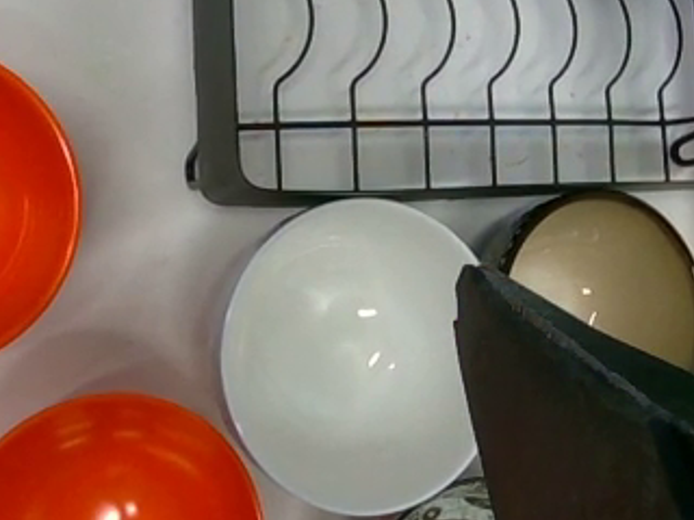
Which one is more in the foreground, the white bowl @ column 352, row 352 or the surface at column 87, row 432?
the surface at column 87, row 432
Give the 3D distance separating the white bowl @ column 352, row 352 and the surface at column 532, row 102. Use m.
0.149m
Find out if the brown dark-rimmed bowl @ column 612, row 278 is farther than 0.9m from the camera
no
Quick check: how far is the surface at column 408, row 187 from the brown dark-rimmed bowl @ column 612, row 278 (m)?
0.112m
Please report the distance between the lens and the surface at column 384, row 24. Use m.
0.386m
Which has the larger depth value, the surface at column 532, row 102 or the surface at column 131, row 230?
the surface at column 532, row 102
